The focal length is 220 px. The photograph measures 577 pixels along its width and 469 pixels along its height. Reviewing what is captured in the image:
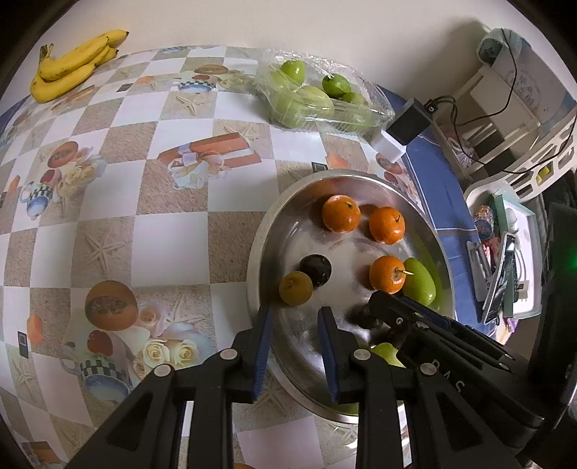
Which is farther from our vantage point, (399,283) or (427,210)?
(427,210)

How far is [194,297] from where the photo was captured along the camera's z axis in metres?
0.154

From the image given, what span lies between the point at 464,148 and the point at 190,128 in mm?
641

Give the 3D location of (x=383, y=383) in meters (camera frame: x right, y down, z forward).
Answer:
(0.030, 0.043, 0.060)

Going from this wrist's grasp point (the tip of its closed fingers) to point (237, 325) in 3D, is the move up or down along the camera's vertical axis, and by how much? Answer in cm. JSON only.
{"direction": "down", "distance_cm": 2.0}

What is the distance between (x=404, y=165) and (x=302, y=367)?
32.5cm

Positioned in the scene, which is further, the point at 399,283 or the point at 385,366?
the point at 399,283

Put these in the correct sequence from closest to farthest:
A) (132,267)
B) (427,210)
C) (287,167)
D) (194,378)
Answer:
1. (194,378)
2. (132,267)
3. (287,167)
4. (427,210)

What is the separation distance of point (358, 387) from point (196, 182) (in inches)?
7.66

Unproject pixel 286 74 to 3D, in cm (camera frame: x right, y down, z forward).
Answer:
(-0.7, -24.4, 22.9)

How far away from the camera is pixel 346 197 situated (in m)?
0.195

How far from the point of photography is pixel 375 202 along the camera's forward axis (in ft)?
0.747

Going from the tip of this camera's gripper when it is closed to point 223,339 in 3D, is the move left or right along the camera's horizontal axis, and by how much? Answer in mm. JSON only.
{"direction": "left", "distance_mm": 51}

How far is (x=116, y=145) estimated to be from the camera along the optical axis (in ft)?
0.521

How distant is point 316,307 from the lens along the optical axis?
0.184 metres

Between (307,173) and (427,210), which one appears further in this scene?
(427,210)

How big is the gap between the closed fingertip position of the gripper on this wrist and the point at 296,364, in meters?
0.057

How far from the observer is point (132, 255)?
14.4 centimetres

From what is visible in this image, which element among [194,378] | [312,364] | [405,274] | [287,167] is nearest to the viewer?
[194,378]

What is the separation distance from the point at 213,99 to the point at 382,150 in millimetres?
245

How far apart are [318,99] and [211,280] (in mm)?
231

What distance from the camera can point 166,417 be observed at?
0.045 meters

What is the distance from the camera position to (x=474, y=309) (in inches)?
10.75

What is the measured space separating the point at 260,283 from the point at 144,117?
23.4 centimetres

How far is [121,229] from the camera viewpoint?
0.477ft

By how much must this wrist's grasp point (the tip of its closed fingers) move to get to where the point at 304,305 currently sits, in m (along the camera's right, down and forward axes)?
(0.010, 0.008, 0.050)

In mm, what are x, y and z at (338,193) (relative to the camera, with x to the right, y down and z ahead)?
(45, -59, 209)
